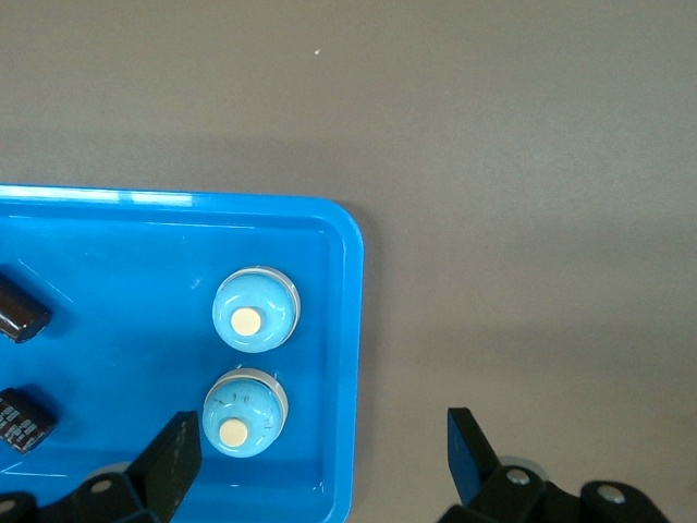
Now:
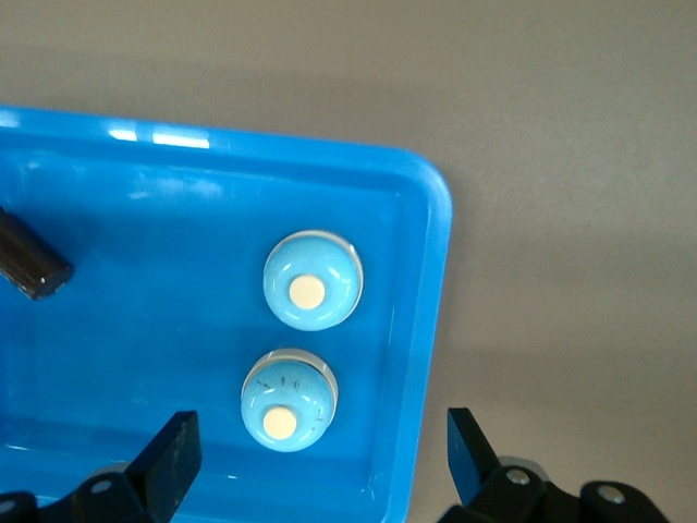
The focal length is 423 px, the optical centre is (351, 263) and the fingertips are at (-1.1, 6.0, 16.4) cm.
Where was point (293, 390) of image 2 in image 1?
[244, 404]
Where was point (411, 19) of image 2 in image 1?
[322, 86]
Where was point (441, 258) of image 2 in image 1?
[358, 283]
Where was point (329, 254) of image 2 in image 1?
[264, 287]
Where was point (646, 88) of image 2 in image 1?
[522, 130]
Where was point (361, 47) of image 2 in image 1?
[282, 112]
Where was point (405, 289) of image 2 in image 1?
[334, 310]
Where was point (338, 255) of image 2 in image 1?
[272, 288]
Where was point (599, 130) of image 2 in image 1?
[487, 166]
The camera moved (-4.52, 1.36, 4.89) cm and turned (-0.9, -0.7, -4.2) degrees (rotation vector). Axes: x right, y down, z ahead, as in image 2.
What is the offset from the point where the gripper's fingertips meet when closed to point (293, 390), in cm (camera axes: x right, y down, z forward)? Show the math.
Same point in image 1: (244, 404)
Lens distortion: small
With the camera's turn undone = (244, 404) rotated by (0.9, 0.7, 4.2) degrees = (240, 388)
Disparity in x = 240 − 293 = -53 px
Pixels from centre = 240 − 351 = -111 px
Depth = (focal length × move right − pixels from centre × move ahead) / disparity = (423 × (-4.52) − (-111) × 4.89) / (-53) = (-1911.96 − (-542.79)) / (-53) = -1369.17 / (-53) = 25.8 cm
Right of the camera = (x − centre x) × depth / focal length = (293 − 351) × 25.8 / 423 = -3.5 cm
Down from the camera = (y − centre y) × depth / focal length = (390 − 263) × 25.8 / 423 = 7.7 cm
From the fingertips = (right, down, depth) − fingertips = (-3.5, 7.7, 25.8) − (-1.1, 6.0, 16.4) = (-2.4, 1.7, 9.4) cm
Between the fingers? no
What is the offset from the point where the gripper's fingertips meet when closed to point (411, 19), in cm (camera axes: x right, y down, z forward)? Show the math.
Same point in image 1: (322, 86)
Lens distortion: small
With the camera's turn undone = (322, 86) rotated by (0.9, 0.7, 4.2) degrees = (340, 77)
Disparity in x = 340 − 411 = -71 px
Pixels from centre = 340 − 351 = -11 px
Depth = (focal length × move right − pixels from centre × move ahead) / disparity = (423 × (-4.52) − (-11) × 4.89) / (-71) = (-1911.96 − (-53.79)) / (-71) = -1858.17 / (-71) = 26.2 cm
Right of the camera ≈ 3.8 cm
Down from the camera ≈ -15.3 cm
From the fingertips = (right, down, depth) − fingertips = (3.8, -15.3, 26.2) − (-1.1, 6.0, 16.4) = (4.9, -21.3, 9.8) cm
Between the fingers? no
